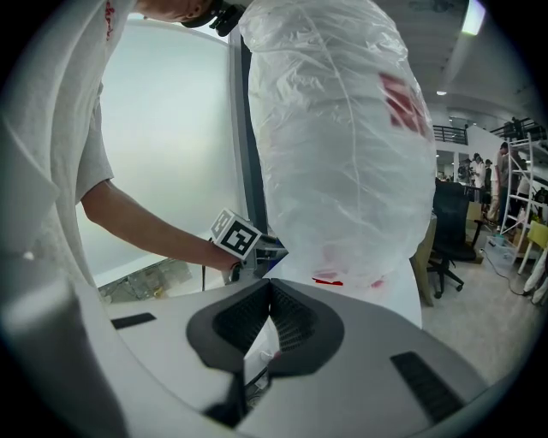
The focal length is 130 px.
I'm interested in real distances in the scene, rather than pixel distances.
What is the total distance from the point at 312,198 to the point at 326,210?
0.015 metres

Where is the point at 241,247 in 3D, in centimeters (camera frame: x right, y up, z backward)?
(-5.9, -6.0, -23.5)

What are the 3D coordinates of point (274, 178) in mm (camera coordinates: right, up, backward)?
(1, 36, -121)

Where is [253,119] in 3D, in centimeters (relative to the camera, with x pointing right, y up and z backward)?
(-2.3, 11.6, -13.4)

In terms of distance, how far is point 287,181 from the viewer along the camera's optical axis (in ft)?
0.375

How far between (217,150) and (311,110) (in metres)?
0.643

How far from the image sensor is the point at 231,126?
61.1cm

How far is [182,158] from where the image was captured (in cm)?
48.6

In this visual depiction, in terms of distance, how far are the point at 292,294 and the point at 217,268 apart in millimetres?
220

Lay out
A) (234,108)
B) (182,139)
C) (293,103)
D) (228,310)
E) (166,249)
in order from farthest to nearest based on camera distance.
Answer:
(234,108)
(182,139)
(166,249)
(293,103)
(228,310)

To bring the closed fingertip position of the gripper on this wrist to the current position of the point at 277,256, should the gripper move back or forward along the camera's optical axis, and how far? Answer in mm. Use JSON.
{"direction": "forward", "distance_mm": 197}

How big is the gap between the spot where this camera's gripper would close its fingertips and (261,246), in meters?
0.170

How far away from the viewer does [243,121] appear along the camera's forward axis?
0.556 m

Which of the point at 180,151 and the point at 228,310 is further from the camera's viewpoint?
the point at 180,151

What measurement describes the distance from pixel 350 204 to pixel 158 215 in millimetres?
646

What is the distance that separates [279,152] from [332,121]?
5.2cm

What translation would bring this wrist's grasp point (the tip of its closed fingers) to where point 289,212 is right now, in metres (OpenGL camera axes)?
(0.022, 0.056, -0.014)

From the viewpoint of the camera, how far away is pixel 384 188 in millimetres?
81

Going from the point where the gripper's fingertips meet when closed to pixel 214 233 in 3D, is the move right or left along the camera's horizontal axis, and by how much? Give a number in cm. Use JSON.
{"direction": "left", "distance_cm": 10.8}

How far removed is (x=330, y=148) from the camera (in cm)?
8.9

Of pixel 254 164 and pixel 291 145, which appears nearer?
pixel 291 145

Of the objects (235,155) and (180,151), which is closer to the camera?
(180,151)

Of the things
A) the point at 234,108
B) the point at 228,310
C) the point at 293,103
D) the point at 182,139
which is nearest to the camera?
the point at 228,310

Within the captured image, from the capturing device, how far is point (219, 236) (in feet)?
0.716

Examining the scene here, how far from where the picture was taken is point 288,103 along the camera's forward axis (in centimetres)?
10.0

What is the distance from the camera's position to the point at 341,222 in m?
0.101

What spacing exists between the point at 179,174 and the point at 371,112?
65.3cm
